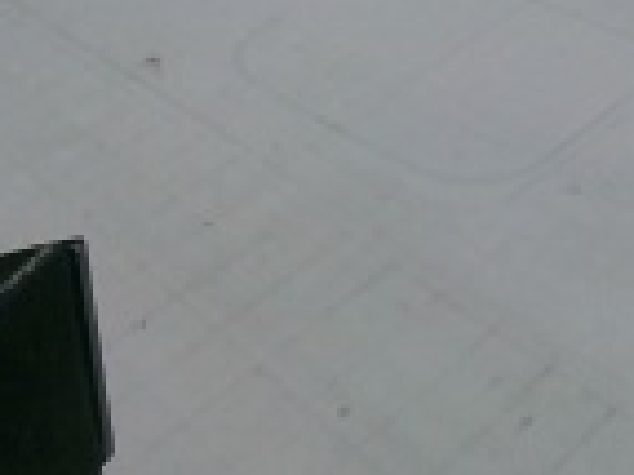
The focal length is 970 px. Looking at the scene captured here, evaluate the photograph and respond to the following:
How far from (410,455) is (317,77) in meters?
0.168

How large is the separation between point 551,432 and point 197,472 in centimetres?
8.5

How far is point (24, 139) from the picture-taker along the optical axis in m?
0.360

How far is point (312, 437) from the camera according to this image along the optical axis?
235 millimetres

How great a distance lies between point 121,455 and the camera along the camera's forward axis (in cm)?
24.5

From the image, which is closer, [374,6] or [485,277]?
[485,277]

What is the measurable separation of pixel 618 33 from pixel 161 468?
0.215 meters

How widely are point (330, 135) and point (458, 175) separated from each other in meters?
0.051

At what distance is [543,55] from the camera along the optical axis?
0.332 metres

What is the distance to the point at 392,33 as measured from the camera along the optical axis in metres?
0.364

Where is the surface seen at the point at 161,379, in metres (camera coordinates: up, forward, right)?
(-0.037, 0.260, -0.039)

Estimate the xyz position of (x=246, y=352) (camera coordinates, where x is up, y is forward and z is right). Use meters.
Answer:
(-0.030, 0.261, -0.018)

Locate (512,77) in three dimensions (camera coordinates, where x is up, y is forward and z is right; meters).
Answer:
(0.055, 0.327, 0.068)

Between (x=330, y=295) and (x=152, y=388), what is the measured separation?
5.2cm

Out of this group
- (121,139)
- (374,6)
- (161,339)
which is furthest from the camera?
(374,6)

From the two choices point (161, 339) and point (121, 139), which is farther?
point (121, 139)

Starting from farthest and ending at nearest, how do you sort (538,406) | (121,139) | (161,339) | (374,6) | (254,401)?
(374,6)
(121,139)
(161,339)
(254,401)
(538,406)

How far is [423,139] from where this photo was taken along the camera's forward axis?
311 mm

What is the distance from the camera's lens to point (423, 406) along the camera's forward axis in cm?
23.5

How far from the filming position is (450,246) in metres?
0.273

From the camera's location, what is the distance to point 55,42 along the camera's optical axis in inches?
16.13

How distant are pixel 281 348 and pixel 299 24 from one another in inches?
6.52

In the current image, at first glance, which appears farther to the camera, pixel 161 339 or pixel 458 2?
pixel 458 2
